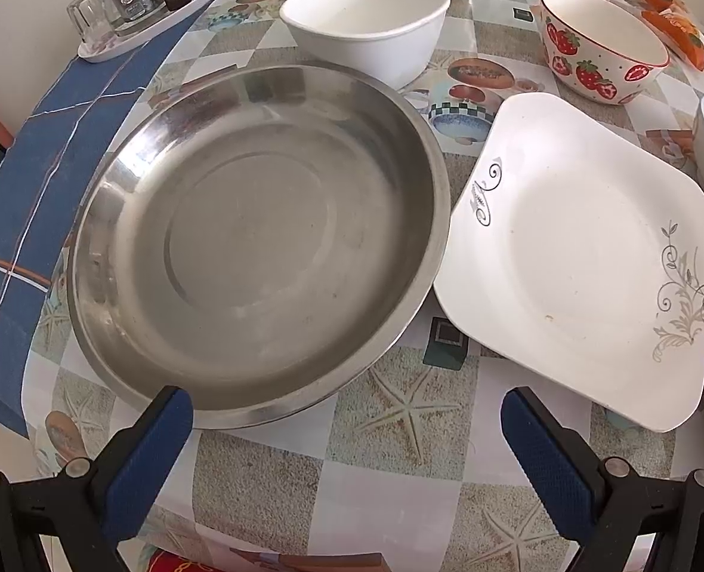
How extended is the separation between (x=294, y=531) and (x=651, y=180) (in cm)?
28.9

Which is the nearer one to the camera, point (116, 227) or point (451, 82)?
point (116, 227)

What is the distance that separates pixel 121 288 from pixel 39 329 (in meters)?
0.099

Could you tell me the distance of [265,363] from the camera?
0.180m

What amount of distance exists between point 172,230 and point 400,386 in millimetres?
171

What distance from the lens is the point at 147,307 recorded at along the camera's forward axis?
201 mm

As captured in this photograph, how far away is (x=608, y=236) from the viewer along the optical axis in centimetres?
17.4

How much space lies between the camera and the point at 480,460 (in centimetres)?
15.1

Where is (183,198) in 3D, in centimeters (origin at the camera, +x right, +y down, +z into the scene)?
(-11.5, -6.0, 22.6)

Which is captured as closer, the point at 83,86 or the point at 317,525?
the point at 317,525

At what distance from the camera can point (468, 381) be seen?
6.53 inches

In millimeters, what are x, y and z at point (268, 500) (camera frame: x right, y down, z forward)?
(-41, 106, 155)

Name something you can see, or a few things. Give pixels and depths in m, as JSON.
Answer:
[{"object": "steel dish", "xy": [256, 243], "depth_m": 0.205}]

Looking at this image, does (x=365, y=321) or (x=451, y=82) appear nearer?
(x=365, y=321)

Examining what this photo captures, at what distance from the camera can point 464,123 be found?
0.721ft

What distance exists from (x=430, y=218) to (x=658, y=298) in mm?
147

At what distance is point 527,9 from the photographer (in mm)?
269

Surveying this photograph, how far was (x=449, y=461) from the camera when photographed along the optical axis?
15.3cm
